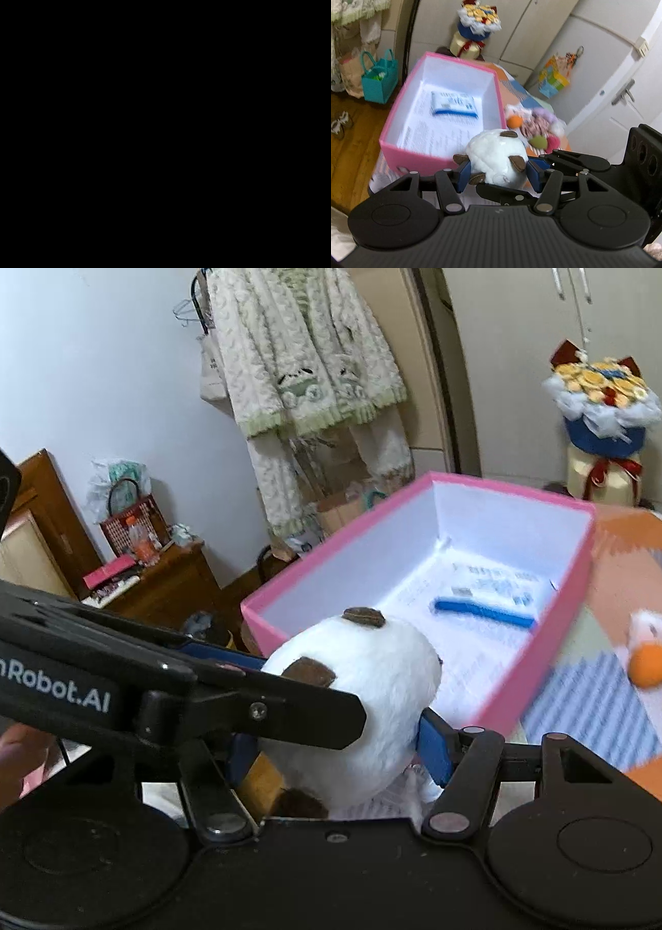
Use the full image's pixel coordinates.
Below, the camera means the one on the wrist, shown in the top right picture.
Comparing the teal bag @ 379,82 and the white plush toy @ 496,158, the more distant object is the teal bag.
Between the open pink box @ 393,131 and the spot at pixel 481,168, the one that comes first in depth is the spot at pixel 481,168.
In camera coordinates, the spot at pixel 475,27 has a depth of 67 centimeters.
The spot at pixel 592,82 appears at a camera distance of 75 centimeters.
